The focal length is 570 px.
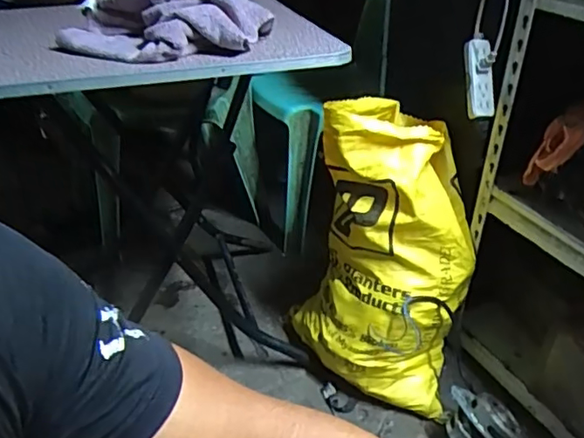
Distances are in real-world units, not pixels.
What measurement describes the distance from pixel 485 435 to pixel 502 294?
0.414 metres

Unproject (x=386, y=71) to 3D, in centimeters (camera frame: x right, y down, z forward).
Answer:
(26.1, -40.8, 159.3)

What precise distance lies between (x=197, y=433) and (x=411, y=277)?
2.583ft

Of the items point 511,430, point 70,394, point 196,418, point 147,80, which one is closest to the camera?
point 70,394

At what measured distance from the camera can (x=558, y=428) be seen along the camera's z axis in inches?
42.07

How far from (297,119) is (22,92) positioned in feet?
2.746

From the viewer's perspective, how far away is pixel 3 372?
0.259 metres

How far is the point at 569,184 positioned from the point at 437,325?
35.3 centimetres

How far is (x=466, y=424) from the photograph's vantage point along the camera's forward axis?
1015 millimetres

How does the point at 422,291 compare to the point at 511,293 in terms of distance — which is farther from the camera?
the point at 511,293

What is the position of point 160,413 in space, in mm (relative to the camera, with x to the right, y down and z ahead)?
(-73, 108, 319)

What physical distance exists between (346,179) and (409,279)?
0.724ft

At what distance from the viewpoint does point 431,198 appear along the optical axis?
41.91 inches

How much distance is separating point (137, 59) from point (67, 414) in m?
0.642

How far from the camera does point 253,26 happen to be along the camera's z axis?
2.865ft

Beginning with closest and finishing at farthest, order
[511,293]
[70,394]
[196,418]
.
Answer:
[70,394]
[196,418]
[511,293]

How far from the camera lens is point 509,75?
3.287 ft

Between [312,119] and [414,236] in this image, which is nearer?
[414,236]

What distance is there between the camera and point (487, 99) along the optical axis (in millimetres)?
1017

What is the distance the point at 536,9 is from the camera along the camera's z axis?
2.991ft

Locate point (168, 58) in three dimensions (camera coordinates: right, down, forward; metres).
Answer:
(-0.176, -0.229, 0.821)

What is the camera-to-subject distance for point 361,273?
3.634 feet

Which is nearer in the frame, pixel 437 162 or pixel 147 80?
pixel 147 80
